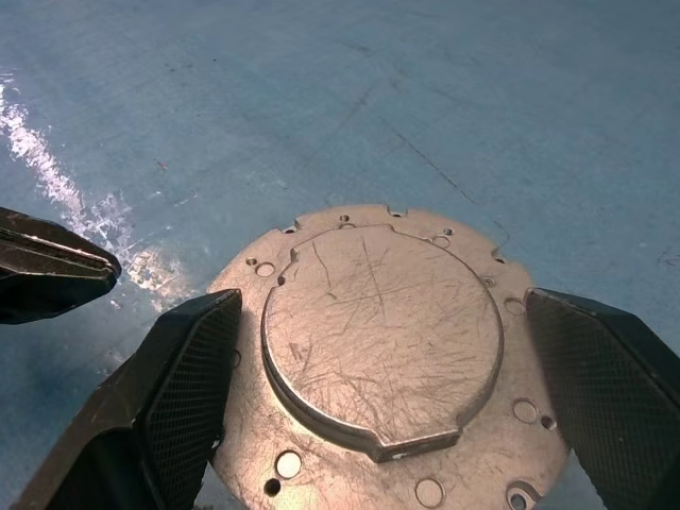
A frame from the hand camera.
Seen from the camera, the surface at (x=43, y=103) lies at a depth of 0.239 meters.
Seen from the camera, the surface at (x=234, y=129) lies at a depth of 0.223 meters.
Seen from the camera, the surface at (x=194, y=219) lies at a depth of 0.185 meters.
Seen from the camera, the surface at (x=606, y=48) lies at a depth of 0.292 meters.
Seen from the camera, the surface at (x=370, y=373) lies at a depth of 0.085 meters.
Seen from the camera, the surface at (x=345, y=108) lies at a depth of 0.237 meters.
